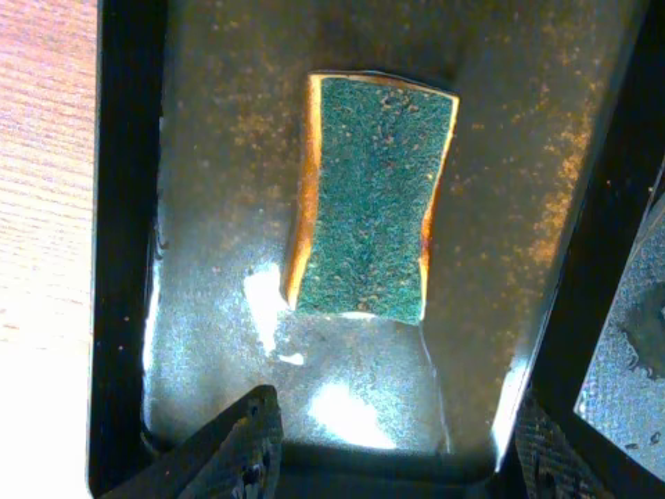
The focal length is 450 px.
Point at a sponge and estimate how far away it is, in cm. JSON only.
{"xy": [378, 126], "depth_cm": 15.4}
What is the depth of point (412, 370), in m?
0.211
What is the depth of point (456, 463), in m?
0.229
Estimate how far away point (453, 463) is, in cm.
22.9
